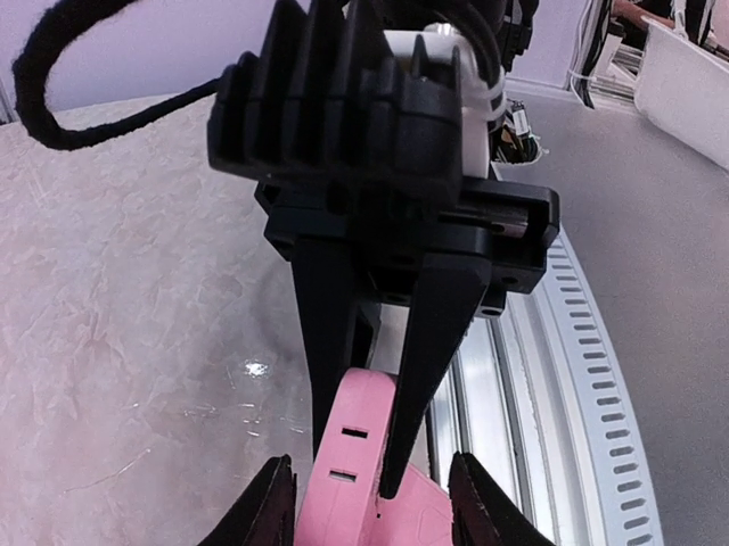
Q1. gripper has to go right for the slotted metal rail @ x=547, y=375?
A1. Yes

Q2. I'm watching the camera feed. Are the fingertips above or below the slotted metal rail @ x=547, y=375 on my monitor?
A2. Below

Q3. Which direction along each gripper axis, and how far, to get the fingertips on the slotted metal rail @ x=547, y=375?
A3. 4.2 inches right, 2.5 inches down and 4.1 inches forward

